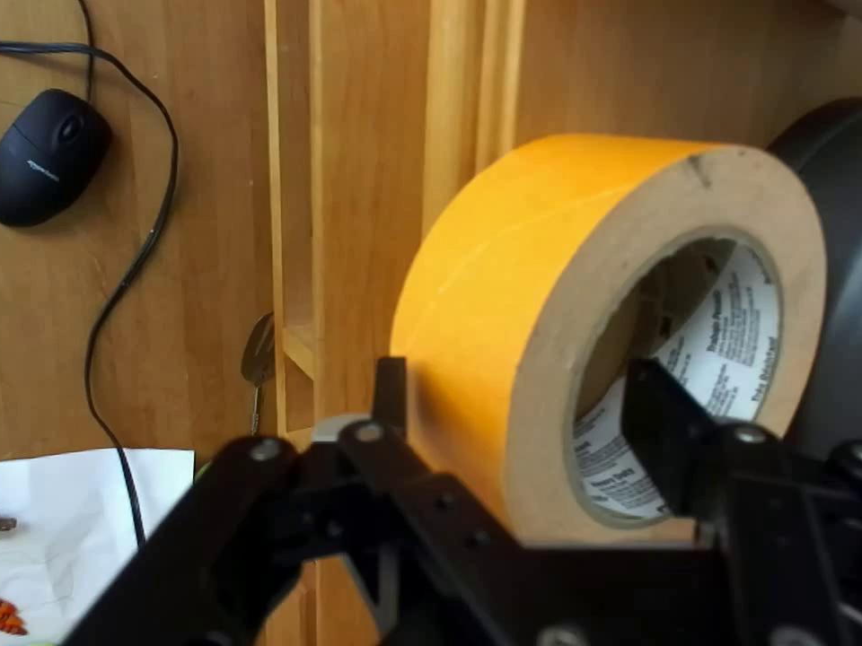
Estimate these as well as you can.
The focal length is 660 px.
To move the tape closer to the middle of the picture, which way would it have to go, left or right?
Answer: left
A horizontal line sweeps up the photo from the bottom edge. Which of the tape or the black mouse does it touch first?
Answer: the tape
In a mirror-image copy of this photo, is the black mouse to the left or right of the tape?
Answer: right
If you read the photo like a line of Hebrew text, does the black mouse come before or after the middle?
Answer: after
